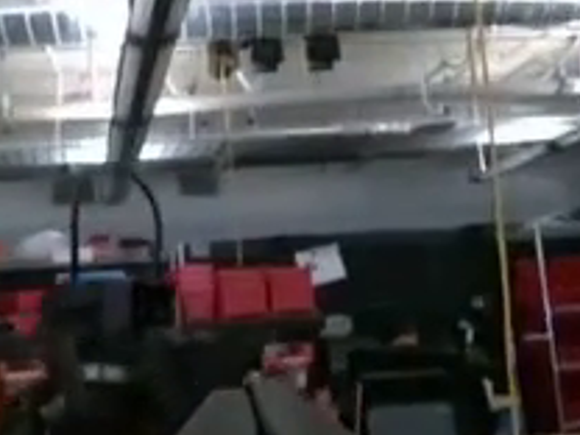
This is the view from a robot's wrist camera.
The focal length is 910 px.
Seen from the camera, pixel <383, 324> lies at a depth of 4.90m.
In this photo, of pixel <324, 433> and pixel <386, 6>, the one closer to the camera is pixel <324, 433>.
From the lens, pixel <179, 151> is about 4.95m away.
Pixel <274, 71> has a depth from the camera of 4.94m.
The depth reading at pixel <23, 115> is 4.80m.
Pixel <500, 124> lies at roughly 5.33m from the camera.
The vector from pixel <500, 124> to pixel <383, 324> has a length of 1.36m.
